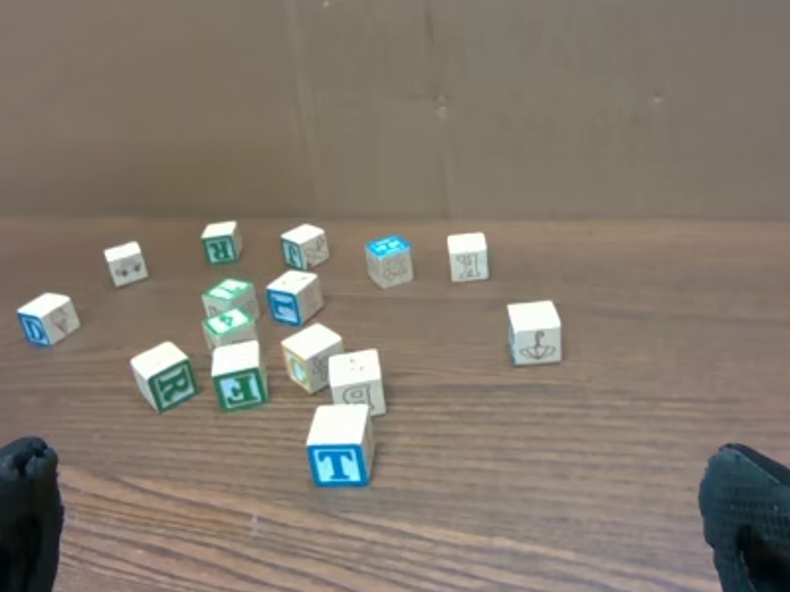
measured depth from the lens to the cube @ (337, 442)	0.331 m
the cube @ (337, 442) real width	0.034 m
